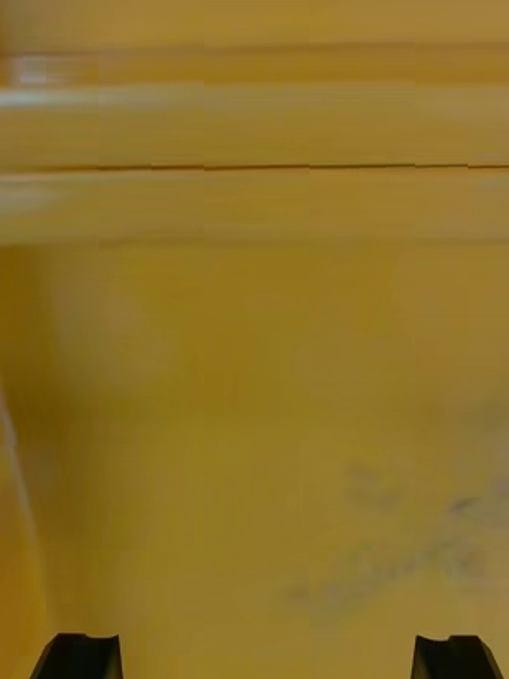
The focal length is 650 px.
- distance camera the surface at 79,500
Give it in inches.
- Somewhere near 9.6 in.
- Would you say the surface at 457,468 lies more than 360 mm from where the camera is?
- No
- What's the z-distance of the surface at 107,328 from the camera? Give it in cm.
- 21.2 cm.
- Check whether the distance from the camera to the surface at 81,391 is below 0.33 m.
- Yes
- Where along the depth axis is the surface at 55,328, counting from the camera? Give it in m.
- About 0.214 m.
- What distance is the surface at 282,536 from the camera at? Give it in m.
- Roughly 0.244 m from the viewpoint.
